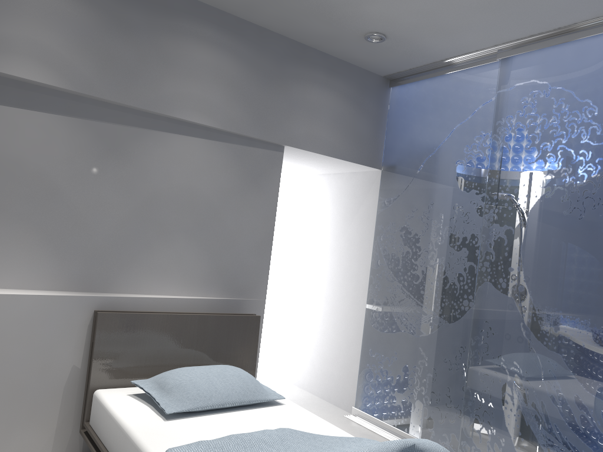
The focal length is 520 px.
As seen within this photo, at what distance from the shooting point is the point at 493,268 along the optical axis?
3280 millimetres

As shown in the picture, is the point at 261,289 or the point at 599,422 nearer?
the point at 599,422

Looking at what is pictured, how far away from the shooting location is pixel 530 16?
2.95 m

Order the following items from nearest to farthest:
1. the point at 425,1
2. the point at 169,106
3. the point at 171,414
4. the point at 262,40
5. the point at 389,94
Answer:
the point at 171,414 < the point at 425,1 < the point at 169,106 < the point at 262,40 < the point at 389,94

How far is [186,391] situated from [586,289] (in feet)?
7.10

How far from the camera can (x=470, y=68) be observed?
3.64m

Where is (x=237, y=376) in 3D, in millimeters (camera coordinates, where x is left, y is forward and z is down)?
(351, 2840, 821)

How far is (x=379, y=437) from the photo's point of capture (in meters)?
3.77

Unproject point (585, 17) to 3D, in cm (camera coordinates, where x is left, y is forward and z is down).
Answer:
(-157, 289, -115)

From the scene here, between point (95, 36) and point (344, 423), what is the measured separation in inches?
124

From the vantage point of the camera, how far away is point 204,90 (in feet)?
10.8

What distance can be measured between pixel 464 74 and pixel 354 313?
204 centimetres

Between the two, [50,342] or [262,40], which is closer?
[50,342]

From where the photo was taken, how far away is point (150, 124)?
317 centimetres

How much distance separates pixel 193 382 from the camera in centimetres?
266

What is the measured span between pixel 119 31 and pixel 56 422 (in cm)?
218

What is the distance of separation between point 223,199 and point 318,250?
5.20 feet

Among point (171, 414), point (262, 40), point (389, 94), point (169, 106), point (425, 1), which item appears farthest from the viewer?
point (389, 94)

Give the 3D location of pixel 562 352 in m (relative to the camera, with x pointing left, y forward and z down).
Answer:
(-1.43, 2.87, 0.70)

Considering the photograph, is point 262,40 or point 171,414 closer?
point 171,414

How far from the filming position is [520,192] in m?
3.19

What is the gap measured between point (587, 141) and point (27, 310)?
3.12 metres

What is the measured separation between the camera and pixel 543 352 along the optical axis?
2957mm
